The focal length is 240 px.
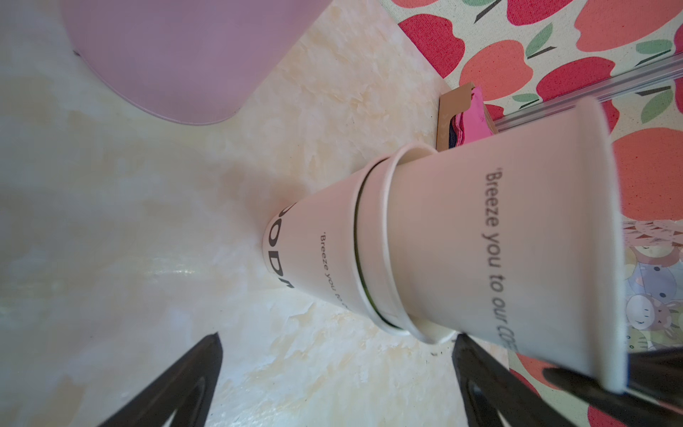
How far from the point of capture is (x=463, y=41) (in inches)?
18.48

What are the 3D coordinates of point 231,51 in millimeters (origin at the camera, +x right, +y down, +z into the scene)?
(-47, -66, 107)

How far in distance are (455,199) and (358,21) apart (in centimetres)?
33.4

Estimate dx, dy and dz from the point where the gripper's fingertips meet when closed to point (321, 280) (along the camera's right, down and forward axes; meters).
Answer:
(-0.007, -0.016, 0.031)

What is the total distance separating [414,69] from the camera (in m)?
0.41

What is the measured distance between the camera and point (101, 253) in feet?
0.42

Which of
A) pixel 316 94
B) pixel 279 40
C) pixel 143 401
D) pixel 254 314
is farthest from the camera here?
pixel 316 94

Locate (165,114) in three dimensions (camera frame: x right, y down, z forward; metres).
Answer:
(-0.107, -0.055, 0.150)

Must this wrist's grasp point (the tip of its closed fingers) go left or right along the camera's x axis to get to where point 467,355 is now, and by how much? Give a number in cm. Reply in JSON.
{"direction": "right", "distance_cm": 4.7}

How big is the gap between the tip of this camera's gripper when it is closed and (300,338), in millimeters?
122

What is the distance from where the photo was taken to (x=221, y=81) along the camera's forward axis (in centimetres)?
12.8

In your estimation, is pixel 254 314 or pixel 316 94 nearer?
pixel 254 314

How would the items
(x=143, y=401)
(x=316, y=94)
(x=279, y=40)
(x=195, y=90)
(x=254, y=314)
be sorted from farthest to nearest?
(x=316, y=94) > (x=254, y=314) > (x=195, y=90) > (x=279, y=40) > (x=143, y=401)

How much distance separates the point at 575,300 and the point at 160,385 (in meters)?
0.11

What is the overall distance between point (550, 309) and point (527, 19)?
1.901ft

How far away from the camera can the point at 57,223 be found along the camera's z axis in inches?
4.67

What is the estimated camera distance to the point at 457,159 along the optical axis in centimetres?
8.4

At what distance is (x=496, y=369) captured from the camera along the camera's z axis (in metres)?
0.07

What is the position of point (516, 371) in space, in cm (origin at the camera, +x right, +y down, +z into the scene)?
(45.2, 38.1, 59.6)

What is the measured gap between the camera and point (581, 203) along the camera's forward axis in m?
0.06

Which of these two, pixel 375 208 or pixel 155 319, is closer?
pixel 375 208

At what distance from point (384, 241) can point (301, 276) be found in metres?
0.07

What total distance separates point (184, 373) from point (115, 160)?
125 millimetres

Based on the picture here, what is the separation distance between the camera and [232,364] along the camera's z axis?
0.16m

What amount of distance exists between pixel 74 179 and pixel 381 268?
16.1 cm

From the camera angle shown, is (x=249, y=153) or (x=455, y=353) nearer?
(x=455, y=353)

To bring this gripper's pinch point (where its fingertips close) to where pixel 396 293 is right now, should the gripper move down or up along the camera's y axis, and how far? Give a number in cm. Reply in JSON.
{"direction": "up", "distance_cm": 2.1}
